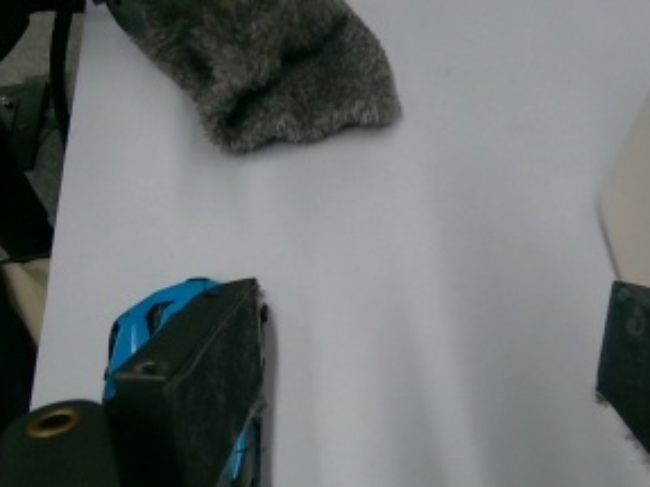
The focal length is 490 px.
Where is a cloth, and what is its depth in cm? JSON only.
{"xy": [277, 62], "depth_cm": 30.0}
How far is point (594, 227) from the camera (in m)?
0.268
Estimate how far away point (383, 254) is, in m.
0.265
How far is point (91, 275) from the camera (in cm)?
26.5
